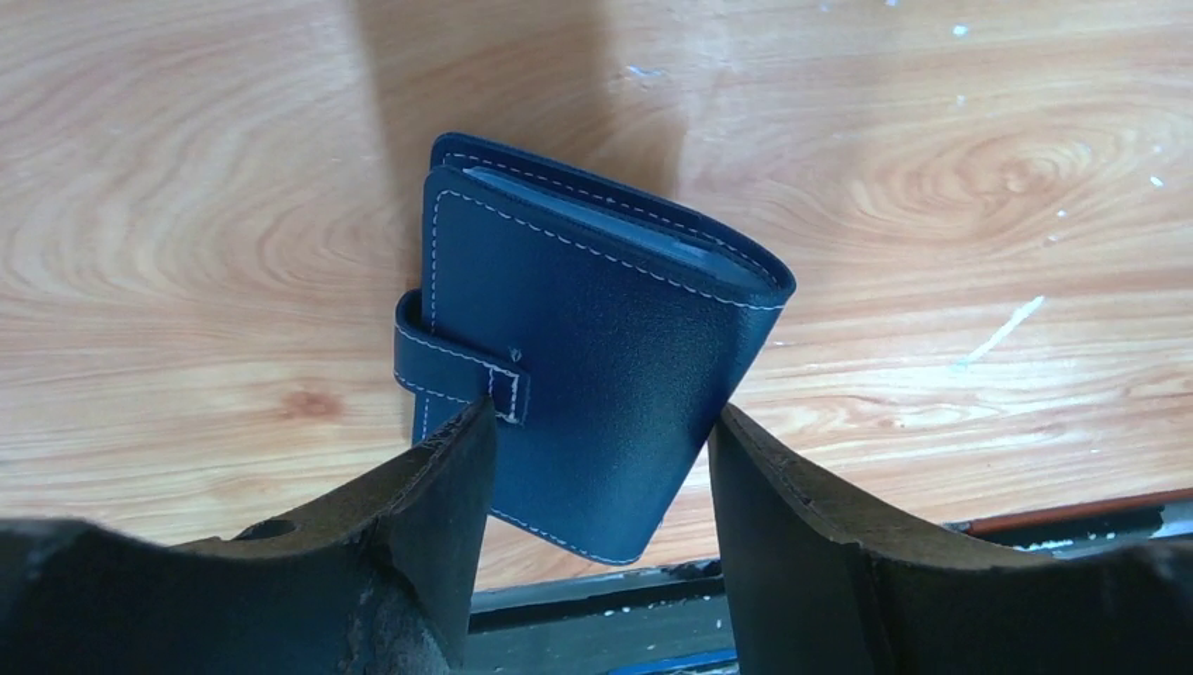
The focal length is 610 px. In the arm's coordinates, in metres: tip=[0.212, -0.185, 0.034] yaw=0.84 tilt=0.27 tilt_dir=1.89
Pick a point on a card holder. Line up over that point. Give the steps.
Card holder: at (594, 308)
Spot straight below the gripper: (601, 414)
Gap right in the image ≈ -0.003 m
Gap up in the image ≈ 0.036 m
Image right, in the arm's axes = (cos(yaw), sin(yaw)) = (cos(0.84), sin(0.84)) = (0.667, 0.745)
Image up, in the arm's axes = (-sin(yaw), cos(yaw)) = (-0.745, 0.667)
Move = gap right × image right + gap up × image up = -0.003 × (0.667, 0.745) + 0.036 × (-0.745, 0.667) = (-0.029, 0.022) m
New position = tip + move = (0.212, -0.185) + (-0.029, 0.022) = (0.183, -0.163) m
Distance to move = √((-0.029)² + 0.022²) = 0.036 m
Lined up before the move (within 0.02 m)? 0.036 ≥ 0.02, so no
